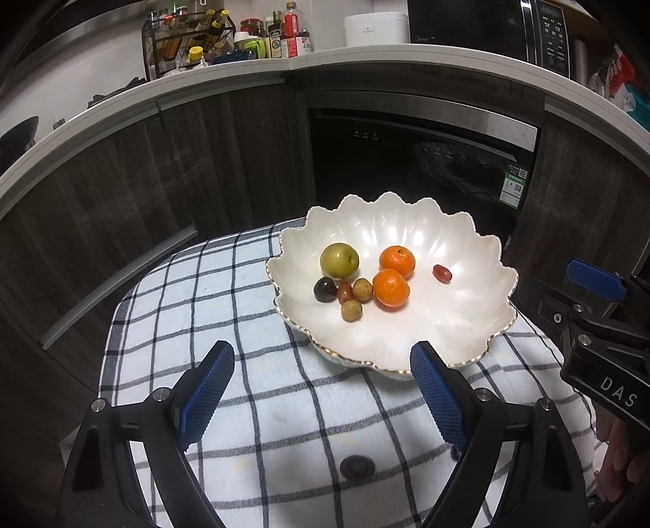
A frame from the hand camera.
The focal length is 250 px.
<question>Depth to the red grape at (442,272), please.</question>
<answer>Roughly 30.0 cm.</answer>
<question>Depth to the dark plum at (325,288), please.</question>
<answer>Roughly 28.7 cm.</answer>
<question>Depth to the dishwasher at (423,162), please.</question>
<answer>Roughly 48.3 cm.</answer>
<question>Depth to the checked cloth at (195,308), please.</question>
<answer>Roughly 31.1 cm.</answer>
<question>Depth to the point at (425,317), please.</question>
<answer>Roughly 27.0 cm.</answer>
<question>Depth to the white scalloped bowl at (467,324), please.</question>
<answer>Roughly 24.5 cm.</answer>
